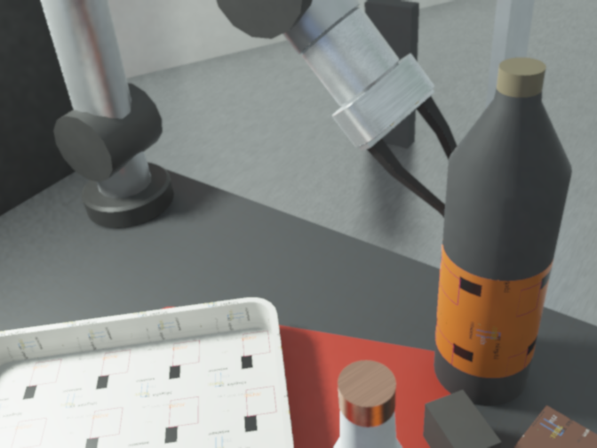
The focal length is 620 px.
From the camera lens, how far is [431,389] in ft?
1.954

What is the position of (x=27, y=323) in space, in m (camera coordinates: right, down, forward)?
(-0.316, 0.115, 0.713)

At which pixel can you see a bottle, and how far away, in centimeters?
(499, 239), 46.1 centimeters

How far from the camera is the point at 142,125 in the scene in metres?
0.811

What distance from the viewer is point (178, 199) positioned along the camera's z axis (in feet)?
2.933

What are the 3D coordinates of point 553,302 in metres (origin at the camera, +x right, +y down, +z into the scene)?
(0.742, 0.229, 1.834)

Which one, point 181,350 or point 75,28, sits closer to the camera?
point 181,350

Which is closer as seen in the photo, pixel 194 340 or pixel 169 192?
pixel 194 340

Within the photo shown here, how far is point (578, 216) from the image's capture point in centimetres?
214.4

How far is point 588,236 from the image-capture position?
6.742ft

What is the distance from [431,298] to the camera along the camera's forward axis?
27.30 inches

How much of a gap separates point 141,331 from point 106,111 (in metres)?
0.287

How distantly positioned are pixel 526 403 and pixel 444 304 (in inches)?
5.12

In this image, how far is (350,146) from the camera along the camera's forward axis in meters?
2.650

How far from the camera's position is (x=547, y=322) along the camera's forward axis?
2.140 ft

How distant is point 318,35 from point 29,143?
537mm

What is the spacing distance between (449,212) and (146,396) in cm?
34.6

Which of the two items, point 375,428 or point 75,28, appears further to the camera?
point 75,28
